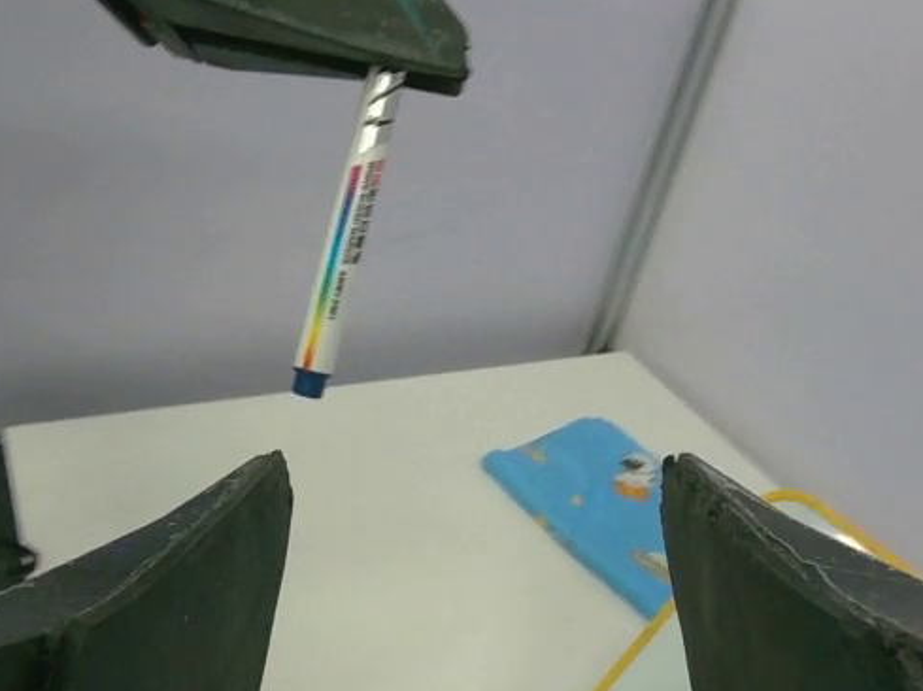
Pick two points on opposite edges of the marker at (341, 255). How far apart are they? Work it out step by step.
Physical size ≈ 9.1 cm
Edge pixels: (306, 397), (388, 71)
Size in pixels = √((388 - 306)² + (397 - 71)²) = 336 px
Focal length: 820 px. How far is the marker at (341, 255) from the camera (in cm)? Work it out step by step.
Depth = focal length × physical size / size in pixels = 820 × 9.1 / 336 = 22.2 cm
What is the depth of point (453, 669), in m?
0.579
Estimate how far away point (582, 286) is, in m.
1.018
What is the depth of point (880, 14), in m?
0.716
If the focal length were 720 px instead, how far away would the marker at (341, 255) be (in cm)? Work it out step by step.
Depth = focal length × physical size / size in pixels = 720 × 9.1 / 336 = 19.5 cm
